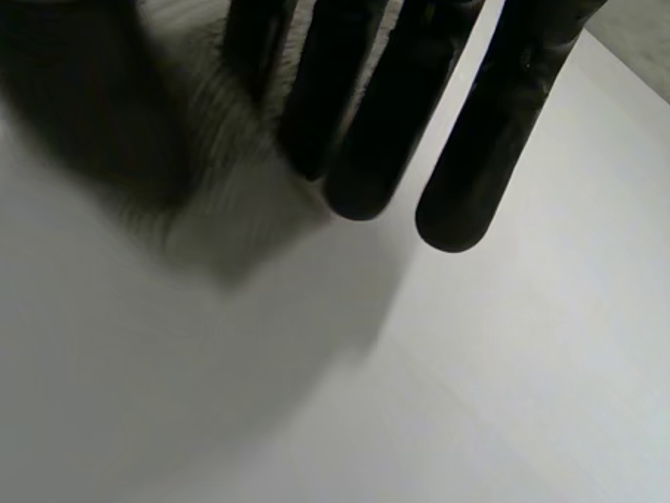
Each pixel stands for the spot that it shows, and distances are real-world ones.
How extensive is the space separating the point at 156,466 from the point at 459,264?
0.398 feet

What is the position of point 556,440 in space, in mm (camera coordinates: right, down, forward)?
(63, 54, 176)

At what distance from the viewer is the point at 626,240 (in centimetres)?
28.7

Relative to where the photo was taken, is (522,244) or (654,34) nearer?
(522,244)

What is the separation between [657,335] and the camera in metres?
0.25

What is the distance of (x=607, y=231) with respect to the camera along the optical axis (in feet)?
0.92

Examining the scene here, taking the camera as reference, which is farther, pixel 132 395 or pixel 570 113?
pixel 570 113

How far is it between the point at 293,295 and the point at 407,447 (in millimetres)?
45

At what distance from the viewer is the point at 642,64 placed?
0.59m

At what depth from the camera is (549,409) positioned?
0.18m

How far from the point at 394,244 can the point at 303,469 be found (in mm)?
79

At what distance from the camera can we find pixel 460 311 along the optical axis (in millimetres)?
181

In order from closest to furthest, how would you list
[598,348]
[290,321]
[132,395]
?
[132,395]
[290,321]
[598,348]

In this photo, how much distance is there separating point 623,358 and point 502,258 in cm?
6.0

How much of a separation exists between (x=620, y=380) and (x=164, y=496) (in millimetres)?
170

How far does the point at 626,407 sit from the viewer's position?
0.679 feet

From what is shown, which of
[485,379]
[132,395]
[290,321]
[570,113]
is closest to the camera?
[132,395]

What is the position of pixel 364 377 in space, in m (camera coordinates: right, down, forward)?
(0.007, 0.031, 0.145)

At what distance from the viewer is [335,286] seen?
15.6 centimetres

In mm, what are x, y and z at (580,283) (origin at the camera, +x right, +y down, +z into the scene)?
(94, 12, 235)

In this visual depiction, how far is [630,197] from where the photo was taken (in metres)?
0.33

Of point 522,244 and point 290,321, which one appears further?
point 522,244
